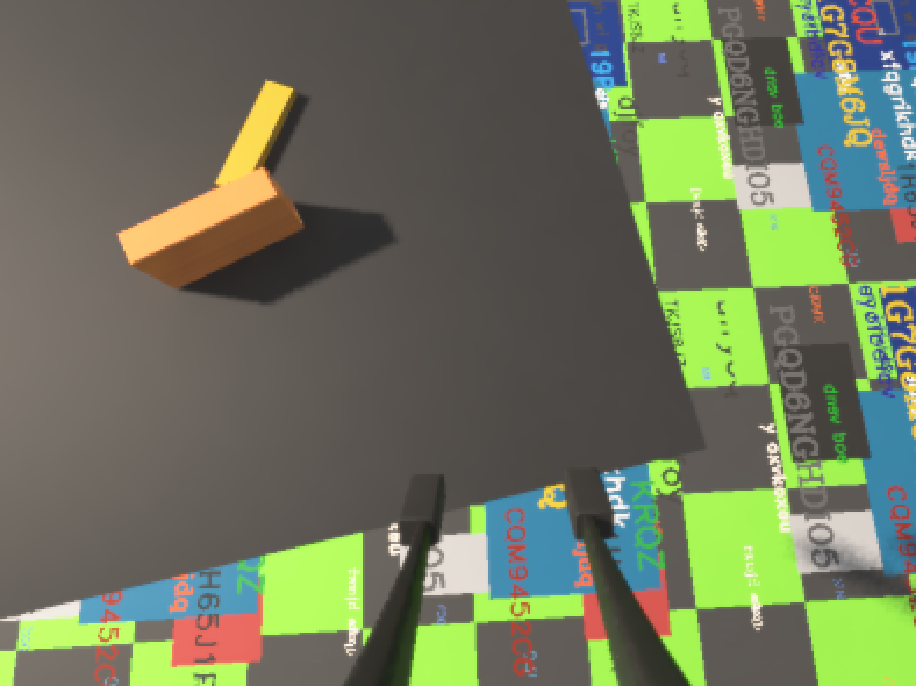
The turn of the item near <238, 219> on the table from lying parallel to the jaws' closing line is 26 deg.
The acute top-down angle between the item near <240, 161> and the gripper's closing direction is 69 deg.
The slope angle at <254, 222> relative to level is 89 deg.
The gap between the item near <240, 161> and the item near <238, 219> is 1.5 cm.
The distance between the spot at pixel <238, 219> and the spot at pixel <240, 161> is 5.8 cm.
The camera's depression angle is 76 deg.
